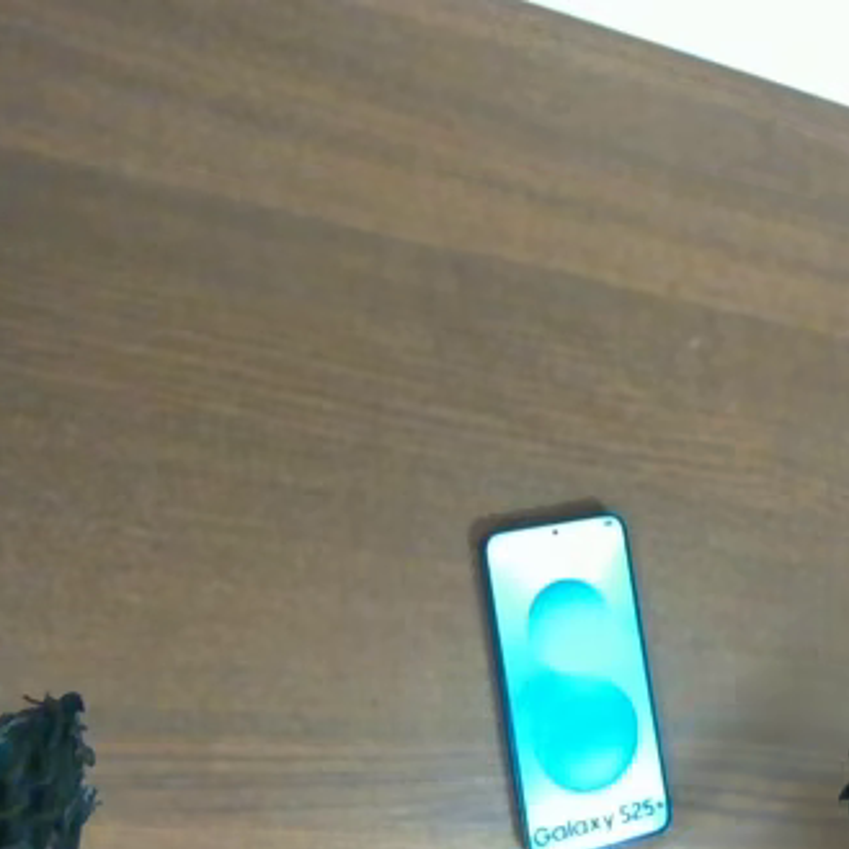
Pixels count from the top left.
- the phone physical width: 75mm.
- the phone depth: 403mm.
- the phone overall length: 158mm.
